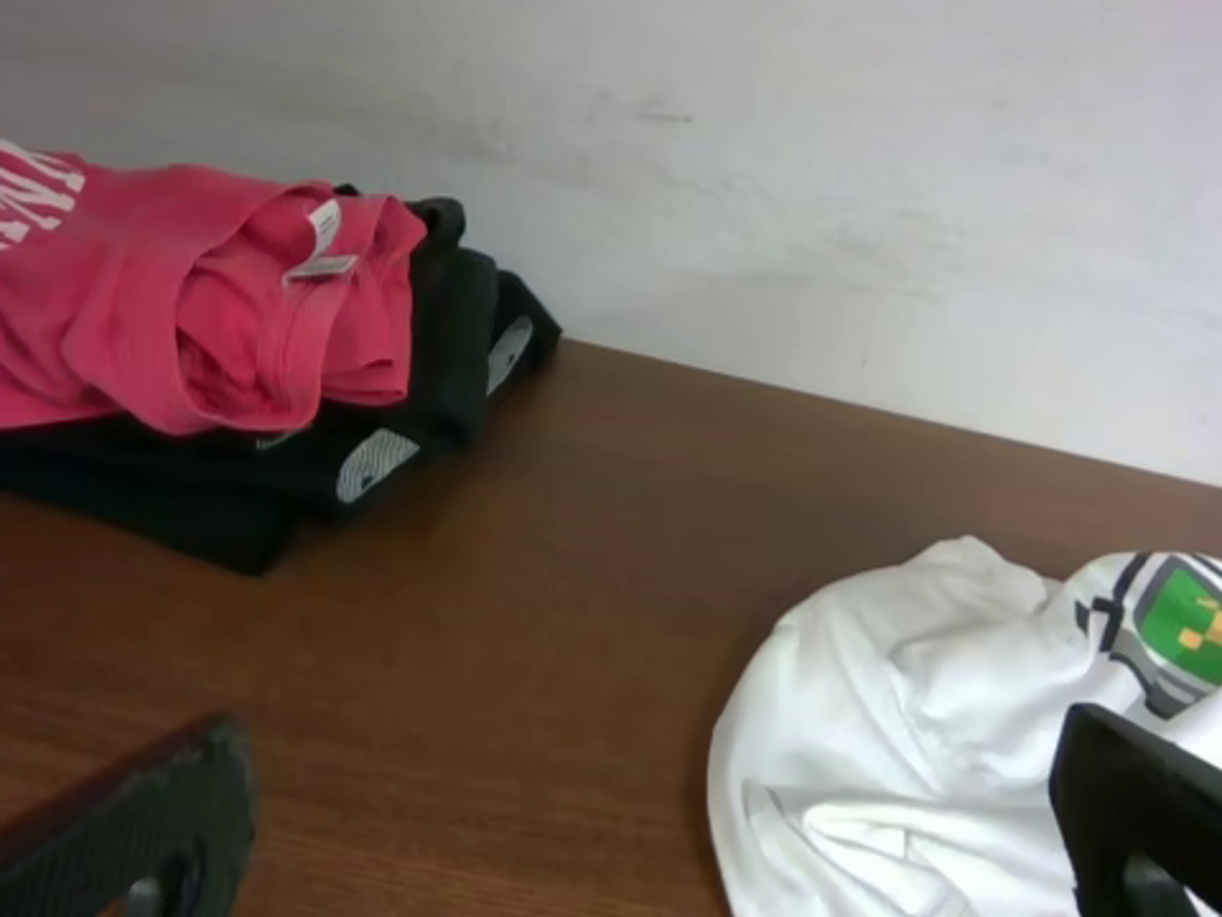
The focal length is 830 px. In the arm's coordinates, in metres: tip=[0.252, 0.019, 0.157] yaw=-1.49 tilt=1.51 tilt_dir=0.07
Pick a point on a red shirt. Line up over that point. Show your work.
Red shirt: pixel (123, 281)
Going straight down, the gripper lands: below the picture
Gap right in the picture ≈ -0.202 m
Gap up in the picture ≈ 0.249 m
Picture right, in the arm's axes = (cos(yaw), sin(yaw)) = (cos(-1.49), sin(-1.49)) = (0.081, -0.997)
Picture up, in the arm's axes = (-sin(yaw), cos(yaw)) = (0.997, 0.081)
Move = gap right × picture right + gap up × picture up = -0.202 × (0.081, -0.997) + 0.249 × (0.997, 0.081) = (0.232, 0.222) m
New position = tip + move = (0.252, 0.019) + (0.232, 0.222) = (0.484, 0.241) m
Length of the move = √(0.232² + 0.222²) = 0.321 m
Lined up before moving (within 0.02 m)? 0.321 ≥ 0.02, so no
